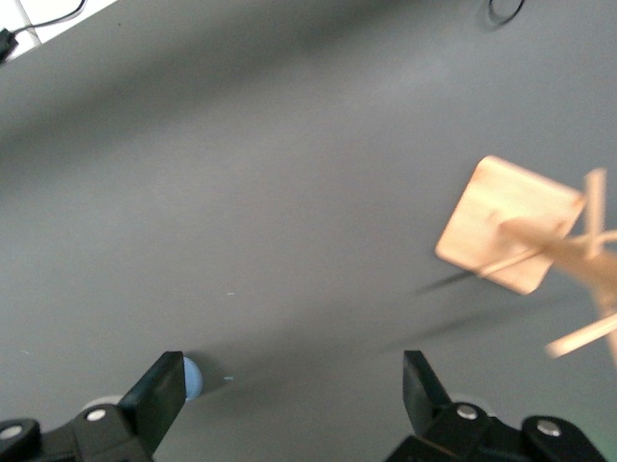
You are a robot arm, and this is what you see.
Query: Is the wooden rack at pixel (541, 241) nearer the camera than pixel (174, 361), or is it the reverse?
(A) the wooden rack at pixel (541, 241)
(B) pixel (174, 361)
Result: B
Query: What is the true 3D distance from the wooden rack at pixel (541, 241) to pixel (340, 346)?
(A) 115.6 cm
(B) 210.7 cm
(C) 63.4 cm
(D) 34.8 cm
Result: D
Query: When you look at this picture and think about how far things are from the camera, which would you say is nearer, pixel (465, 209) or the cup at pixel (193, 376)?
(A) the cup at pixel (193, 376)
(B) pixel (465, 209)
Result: B
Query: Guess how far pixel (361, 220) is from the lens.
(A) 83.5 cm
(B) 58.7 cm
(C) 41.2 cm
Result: B
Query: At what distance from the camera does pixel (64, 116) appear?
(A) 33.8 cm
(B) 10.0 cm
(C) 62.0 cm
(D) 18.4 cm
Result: C
